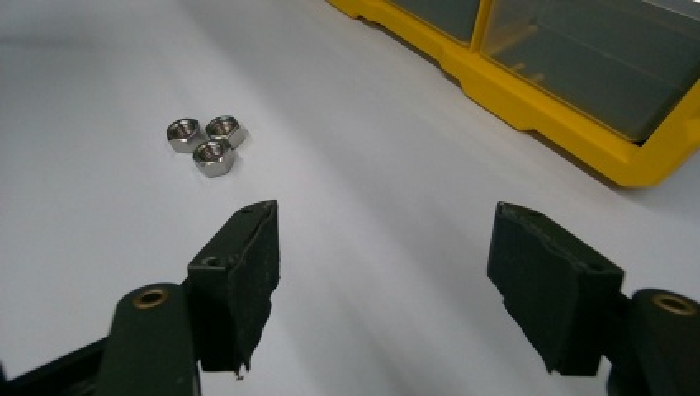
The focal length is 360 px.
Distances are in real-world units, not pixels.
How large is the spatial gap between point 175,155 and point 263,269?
187 mm

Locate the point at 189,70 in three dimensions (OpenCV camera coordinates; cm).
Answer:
(-13.5, -10.8, 30.0)

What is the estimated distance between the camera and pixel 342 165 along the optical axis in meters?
0.225

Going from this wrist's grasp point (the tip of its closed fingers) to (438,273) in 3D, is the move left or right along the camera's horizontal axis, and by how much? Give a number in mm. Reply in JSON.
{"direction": "right", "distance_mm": 35}

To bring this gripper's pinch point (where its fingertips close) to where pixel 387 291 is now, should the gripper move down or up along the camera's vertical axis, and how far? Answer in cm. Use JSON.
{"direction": "down", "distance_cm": 3.9}

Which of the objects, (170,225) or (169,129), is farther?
(169,129)

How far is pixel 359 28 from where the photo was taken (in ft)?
1.058

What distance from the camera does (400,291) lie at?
17.4 centimetres

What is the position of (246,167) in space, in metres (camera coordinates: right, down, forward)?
(-0.066, -0.020, 0.229)

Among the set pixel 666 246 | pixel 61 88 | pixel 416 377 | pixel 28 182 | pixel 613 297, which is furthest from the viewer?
pixel 61 88

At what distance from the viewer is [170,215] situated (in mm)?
210

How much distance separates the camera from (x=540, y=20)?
0.660 ft

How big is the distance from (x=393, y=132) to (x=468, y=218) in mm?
78

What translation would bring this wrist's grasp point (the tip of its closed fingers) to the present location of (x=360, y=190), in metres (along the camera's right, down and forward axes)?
(-0.003, -0.011, 0.100)

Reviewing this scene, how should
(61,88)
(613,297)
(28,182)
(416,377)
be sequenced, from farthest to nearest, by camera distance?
(61,88) > (28,182) > (416,377) > (613,297)

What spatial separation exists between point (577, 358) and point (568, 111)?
0.593 feet

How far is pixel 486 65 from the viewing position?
0.786 ft

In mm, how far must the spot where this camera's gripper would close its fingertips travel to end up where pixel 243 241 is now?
47

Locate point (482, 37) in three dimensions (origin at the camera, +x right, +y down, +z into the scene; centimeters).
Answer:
(8.8, -10.6, 23.6)

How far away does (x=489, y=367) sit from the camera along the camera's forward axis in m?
0.151

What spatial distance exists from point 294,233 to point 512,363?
4.75 inches

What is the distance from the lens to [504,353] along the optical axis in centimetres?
15.4

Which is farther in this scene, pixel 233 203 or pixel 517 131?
pixel 517 131

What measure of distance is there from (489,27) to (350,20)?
14.7 cm

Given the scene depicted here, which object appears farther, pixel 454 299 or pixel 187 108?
pixel 187 108

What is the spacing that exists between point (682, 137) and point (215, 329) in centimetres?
20.8

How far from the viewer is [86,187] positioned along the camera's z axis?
0.744ft
